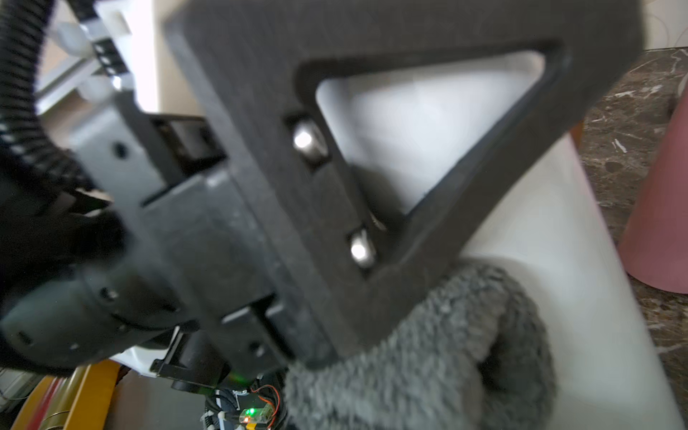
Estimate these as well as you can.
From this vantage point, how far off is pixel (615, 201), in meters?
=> Close to 0.278 meters.
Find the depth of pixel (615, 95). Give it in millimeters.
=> About 353 millimeters from the camera.
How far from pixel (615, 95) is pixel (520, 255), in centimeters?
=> About 49.0 centimeters, straight-line.
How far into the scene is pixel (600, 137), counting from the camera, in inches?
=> 13.0 inches or so.
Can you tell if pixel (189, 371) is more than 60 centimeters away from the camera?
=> nope
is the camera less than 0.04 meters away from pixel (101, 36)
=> nope
